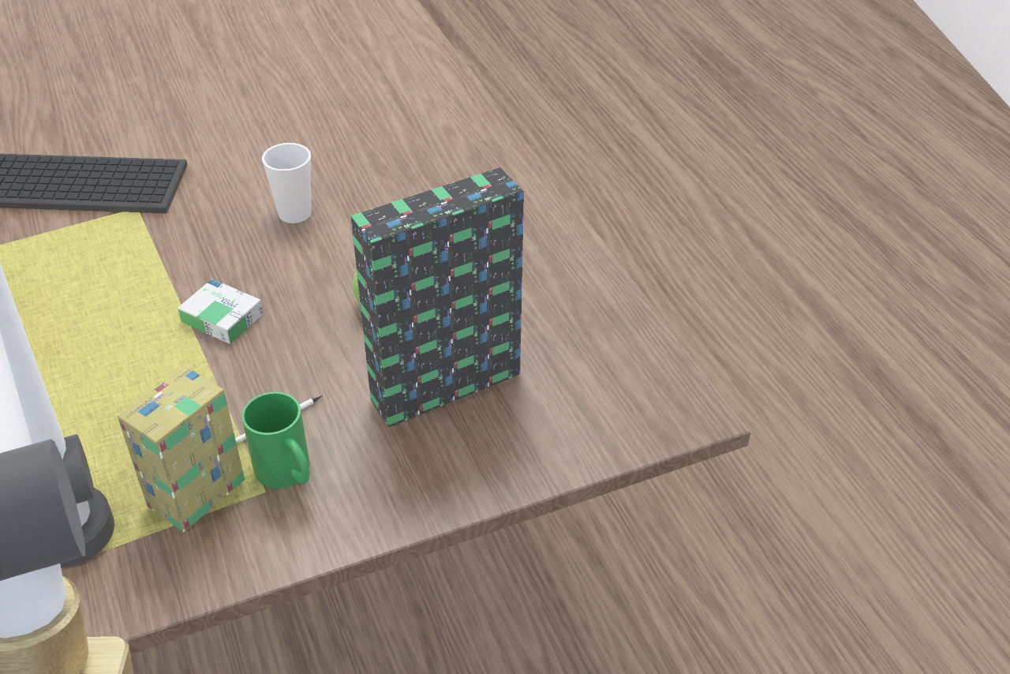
Which object has the greater depth, the box at [441, 293] or point [49, 14]? point [49, 14]
Compare point [858, 491] with the cup at [289, 180]: which one is closer to the camera? the cup at [289, 180]
Report the point-to-point distance between point [190, 430] and the cup at [289, 180]. Use m. A rough figure will do. about 0.6 m
Verify: point [190, 430] has smaller depth from the camera than point [174, 133]. Return a boolean. true
Is it point [176, 505] or point [409, 69] that's closer to the camera? point [176, 505]
Please tell me the depth of point [268, 479] as seen from the camera. Use m. A rough figure will do. about 1.4 m
Any idea how far point [268, 479] is from the box at [441, 293] in m? A rough figure will do. about 0.3 m
